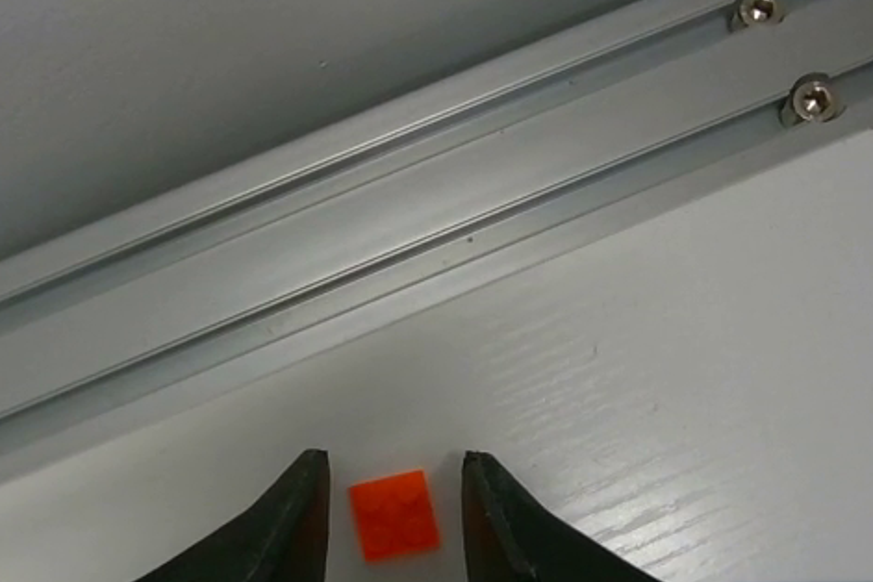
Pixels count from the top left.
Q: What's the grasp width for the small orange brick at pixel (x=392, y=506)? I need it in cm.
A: Roughly 1.6 centimetres.
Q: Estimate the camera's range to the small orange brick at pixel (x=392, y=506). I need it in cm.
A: Close to 15.1 centimetres.
